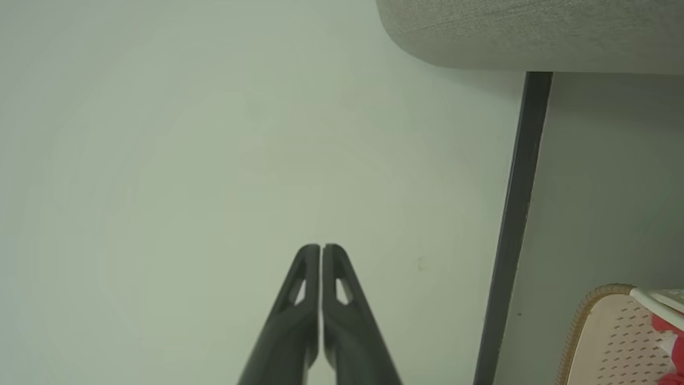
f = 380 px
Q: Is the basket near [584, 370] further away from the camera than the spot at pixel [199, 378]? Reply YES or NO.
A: NO
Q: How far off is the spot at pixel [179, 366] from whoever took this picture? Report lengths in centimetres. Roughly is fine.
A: 69 centimetres
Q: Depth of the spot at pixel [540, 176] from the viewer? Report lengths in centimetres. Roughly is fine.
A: 68 centimetres
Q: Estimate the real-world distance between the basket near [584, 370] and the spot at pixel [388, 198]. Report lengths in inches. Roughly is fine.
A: 15 inches
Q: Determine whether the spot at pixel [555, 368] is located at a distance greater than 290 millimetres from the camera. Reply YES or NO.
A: YES
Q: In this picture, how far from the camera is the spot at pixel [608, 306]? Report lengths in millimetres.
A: 403 millimetres
